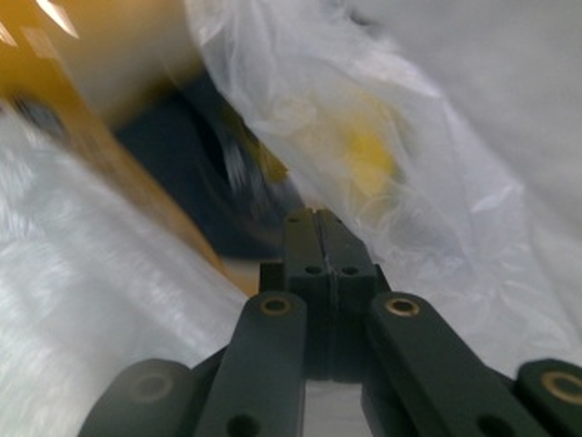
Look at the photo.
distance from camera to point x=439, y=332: 6.3 cm
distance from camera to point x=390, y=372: 6.1 cm
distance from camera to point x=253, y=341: 6.0 cm
